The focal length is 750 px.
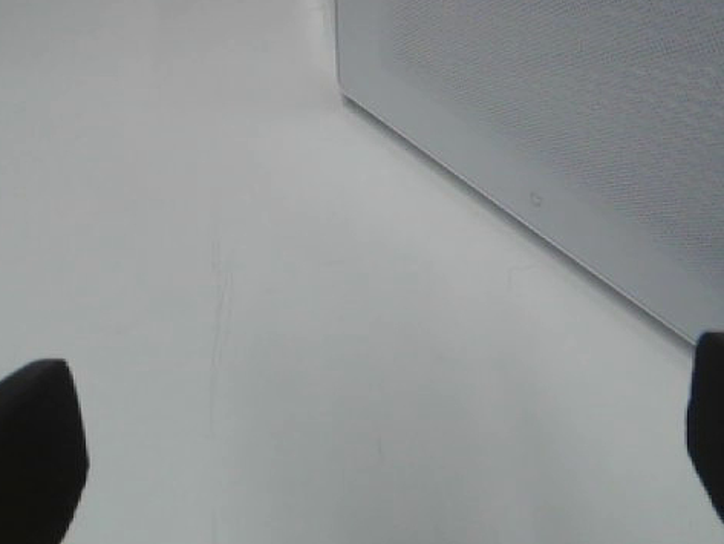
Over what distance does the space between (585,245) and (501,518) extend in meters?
0.160

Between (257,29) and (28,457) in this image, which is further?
(257,29)

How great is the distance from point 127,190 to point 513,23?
0.898 ft

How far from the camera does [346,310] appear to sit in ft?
1.438

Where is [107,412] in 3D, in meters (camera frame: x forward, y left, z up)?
(0.404, 0.131, -0.072)

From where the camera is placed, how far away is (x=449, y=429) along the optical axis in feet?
1.282

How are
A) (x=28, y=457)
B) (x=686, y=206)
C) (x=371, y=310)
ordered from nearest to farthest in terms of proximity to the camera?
(x=28, y=457) < (x=686, y=206) < (x=371, y=310)

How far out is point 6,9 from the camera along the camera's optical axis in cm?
63.7

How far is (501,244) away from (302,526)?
20.2cm

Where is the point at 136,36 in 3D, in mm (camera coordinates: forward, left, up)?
(609, 182, 191)

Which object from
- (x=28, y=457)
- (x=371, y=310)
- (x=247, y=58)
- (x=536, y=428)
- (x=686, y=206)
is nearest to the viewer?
(x=28, y=457)

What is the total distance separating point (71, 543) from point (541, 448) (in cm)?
22.6

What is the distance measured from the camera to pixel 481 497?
0.369 m

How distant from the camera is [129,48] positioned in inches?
23.60

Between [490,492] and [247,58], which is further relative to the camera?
[247,58]

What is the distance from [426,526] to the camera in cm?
36.2

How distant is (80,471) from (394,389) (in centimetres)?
28.9

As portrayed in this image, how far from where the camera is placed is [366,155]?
0.516 m

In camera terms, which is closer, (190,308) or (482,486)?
(482,486)

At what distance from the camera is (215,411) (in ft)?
1.321

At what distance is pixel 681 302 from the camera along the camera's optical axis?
0.396m

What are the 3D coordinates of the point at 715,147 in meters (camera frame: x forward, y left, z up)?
(0.319, -0.153, 0.053)
